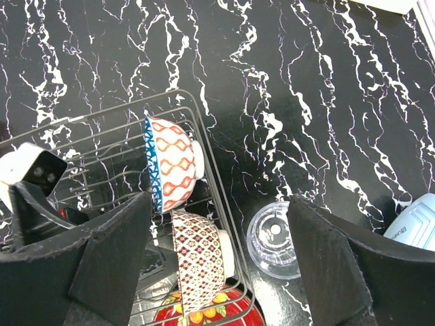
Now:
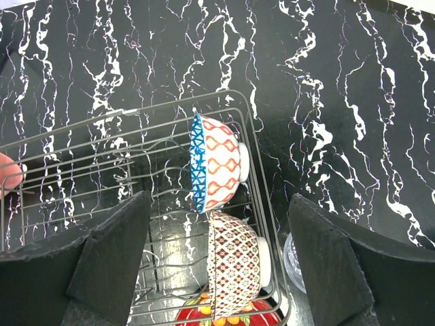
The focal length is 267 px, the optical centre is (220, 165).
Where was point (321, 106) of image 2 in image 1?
[269, 96]
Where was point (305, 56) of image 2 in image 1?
[248, 49]
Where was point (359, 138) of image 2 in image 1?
[306, 124]
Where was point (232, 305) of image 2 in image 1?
[200, 300]
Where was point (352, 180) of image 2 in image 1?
[304, 164]
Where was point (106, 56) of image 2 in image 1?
[45, 65]
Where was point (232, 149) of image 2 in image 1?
[184, 148]
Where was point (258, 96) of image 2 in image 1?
[208, 93]
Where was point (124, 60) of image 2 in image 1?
[65, 67]
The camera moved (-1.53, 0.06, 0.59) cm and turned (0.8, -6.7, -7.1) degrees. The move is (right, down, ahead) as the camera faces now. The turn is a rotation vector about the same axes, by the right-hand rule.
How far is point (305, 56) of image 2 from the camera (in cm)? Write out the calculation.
In image 1: (248, 49)
Lens distortion: small
With the camera's turn undone = (248, 49) rotated by (-0.8, 6.7, 7.1) degrees = (294, 57)
Disparity in x = 294 − 305 = -11 px
Pixels from centre = 294 − 220 = 74 px
Depth = (focal length × move right − pixels from centre × move ahead) / disparity = (267 × (-1.53) − 74 × 0.59) / (-11) = (-408.51 − 43.66) / (-11) = -452.17 / (-11) = 41.1 cm
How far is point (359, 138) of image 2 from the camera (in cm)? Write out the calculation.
In image 1: (306, 124)
Lens distortion: small
With the camera's turn undone = (306, 124) rotated by (-0.8, 6.7, 7.1) degrees = (346, 139)
Disparity in x = 346 − 359 = -13 px
Pixels from centre = 346 − 220 = 126 px
Depth = (focal length × move right − pixels from centre × move ahead) / disparity = (267 × (-1.53) − 126 × 0.59) / (-13) = (-408.51 − 74.34) / (-13) = -482.85 / (-13) = 37.1 cm
